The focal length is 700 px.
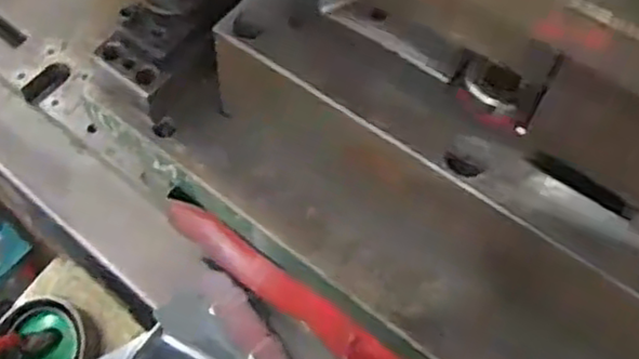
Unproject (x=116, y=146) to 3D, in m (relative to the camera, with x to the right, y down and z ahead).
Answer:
(-0.208, -0.034, 0.689)

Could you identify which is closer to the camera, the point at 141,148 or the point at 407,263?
the point at 407,263

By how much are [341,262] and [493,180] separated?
0.14m

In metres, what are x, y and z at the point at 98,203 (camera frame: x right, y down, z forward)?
(-0.230, 0.025, 0.700)

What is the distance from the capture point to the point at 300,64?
0.51m

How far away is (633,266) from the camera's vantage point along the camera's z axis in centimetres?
44.9

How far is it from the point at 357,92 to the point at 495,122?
0.307 ft

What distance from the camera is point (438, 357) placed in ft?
1.72

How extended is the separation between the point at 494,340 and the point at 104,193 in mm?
394

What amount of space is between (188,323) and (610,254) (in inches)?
12.04

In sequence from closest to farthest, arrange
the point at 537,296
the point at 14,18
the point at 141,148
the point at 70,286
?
the point at 537,296 → the point at 141,148 → the point at 70,286 → the point at 14,18

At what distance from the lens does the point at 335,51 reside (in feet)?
1.62

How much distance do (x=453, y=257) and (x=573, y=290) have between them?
0.265ft

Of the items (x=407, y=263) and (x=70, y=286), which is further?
(x=70, y=286)

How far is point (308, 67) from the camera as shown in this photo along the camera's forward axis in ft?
1.65

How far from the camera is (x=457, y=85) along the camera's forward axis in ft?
1.51

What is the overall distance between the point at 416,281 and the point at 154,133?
0.805 ft

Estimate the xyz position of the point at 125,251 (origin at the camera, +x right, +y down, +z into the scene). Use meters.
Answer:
(-0.195, 0.072, 0.682)

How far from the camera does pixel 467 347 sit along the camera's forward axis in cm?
52.5

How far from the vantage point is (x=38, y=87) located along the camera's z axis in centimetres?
72.9

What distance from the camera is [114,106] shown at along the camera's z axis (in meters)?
0.59

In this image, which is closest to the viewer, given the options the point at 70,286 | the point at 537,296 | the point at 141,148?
the point at 537,296
